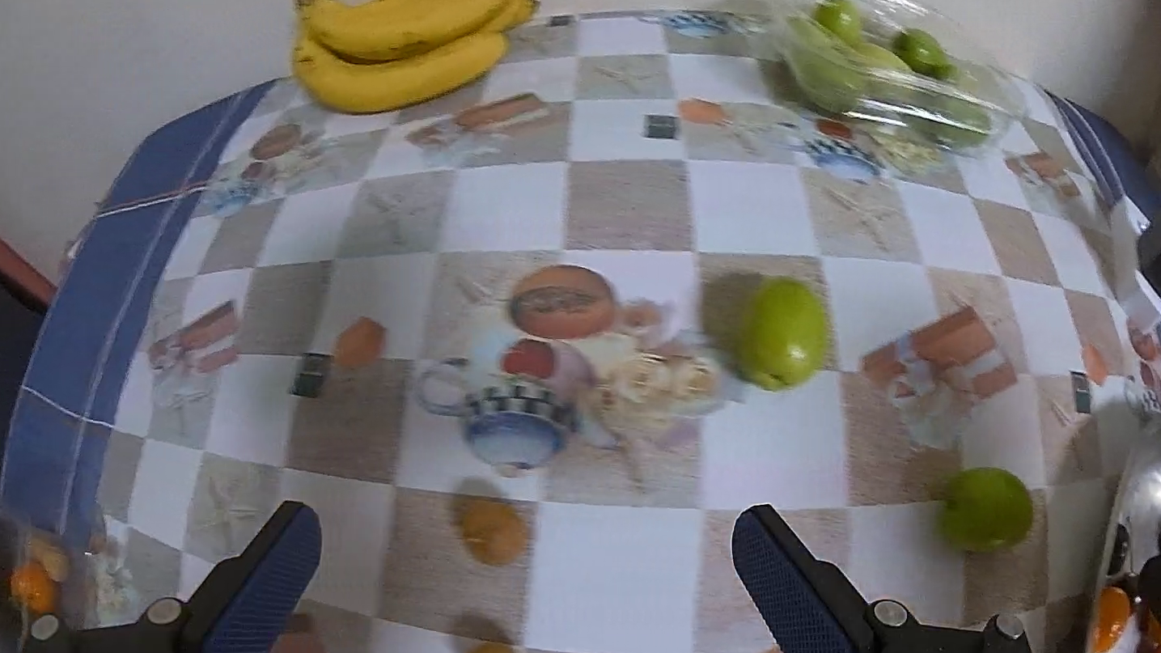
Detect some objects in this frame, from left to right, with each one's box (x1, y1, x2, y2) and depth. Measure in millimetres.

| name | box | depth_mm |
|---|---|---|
| small brown round fruit | [460, 498, 528, 566] | 178 |
| green fruit | [736, 278, 828, 391] | 172 |
| green fruit | [783, 15, 867, 115] | 222 |
| green fruit | [852, 41, 910, 73] | 223 |

